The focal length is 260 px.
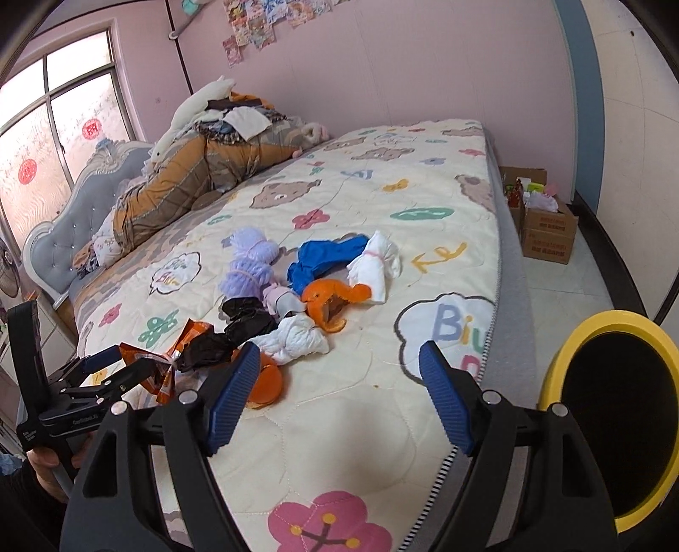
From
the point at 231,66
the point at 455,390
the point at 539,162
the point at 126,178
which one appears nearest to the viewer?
the point at 455,390

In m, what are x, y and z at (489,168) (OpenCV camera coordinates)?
(0.413, -0.298, 0.596)

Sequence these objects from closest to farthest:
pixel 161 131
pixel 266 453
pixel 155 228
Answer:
pixel 266 453 < pixel 155 228 < pixel 161 131

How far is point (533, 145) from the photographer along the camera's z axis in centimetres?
109.7

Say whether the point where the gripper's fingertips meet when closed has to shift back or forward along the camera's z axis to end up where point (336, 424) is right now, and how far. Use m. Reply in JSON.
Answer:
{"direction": "forward", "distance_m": 0.052}

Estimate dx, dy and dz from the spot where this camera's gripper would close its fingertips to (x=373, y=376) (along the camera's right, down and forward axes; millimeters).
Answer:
(26, 49, 79)

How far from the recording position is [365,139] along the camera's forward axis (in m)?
1.218

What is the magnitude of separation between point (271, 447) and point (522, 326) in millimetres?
274

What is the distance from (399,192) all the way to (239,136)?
1.077 meters

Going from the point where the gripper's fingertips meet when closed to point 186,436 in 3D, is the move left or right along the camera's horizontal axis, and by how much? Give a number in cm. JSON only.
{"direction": "left", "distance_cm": 4.6}

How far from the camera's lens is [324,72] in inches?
53.11

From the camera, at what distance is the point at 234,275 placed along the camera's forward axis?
31.3 centimetres

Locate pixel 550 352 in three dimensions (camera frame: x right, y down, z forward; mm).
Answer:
(732, 270, 664)

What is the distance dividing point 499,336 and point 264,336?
0.239 metres

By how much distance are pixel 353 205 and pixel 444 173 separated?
24.0 centimetres

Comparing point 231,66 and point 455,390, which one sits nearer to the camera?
point 455,390

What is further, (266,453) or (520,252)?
(520,252)

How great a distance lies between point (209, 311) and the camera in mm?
363

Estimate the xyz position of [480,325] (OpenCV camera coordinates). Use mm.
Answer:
(137, 49, 228)

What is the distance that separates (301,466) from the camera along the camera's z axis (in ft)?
0.510

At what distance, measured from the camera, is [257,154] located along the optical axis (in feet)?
4.103

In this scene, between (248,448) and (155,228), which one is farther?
(155,228)

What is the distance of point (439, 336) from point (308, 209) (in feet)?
1.462

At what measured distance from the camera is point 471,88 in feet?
3.511

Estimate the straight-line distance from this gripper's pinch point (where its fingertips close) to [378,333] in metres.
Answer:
0.123

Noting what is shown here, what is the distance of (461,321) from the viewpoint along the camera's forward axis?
0.229 meters

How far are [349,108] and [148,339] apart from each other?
1708 millimetres
